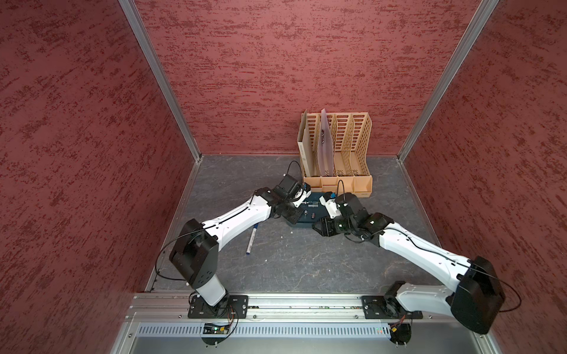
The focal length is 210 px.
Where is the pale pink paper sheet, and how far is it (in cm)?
(325, 144), 117.1 cm
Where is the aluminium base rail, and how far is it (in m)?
(260, 306), 0.764 m
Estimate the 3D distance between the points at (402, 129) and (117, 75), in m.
1.236
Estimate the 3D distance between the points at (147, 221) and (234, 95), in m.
0.641
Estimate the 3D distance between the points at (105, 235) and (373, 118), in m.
1.166
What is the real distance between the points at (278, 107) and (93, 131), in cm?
68.5
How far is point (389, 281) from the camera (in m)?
0.819
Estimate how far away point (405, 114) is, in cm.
106.3
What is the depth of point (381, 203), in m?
1.032
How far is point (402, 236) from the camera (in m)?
0.528
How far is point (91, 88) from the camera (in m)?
0.602
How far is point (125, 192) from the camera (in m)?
0.723
